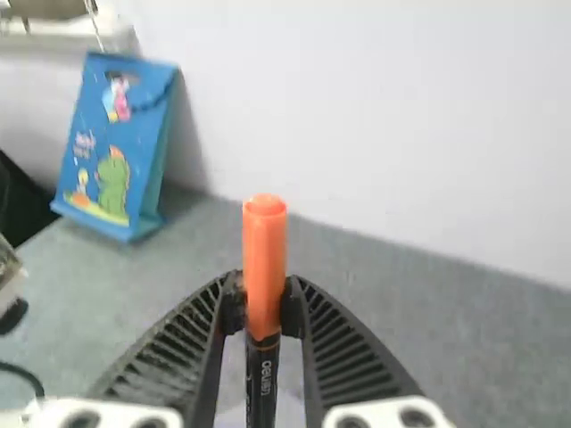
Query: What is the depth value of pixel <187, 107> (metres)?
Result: 0.625 m
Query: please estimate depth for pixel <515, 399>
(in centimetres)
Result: 37.7 cm
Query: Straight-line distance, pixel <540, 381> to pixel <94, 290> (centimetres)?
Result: 56.8 cm
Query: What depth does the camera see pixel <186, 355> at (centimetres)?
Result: 9.1 cm
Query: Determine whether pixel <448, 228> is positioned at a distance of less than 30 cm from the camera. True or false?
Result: false
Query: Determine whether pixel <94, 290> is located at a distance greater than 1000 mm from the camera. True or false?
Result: false
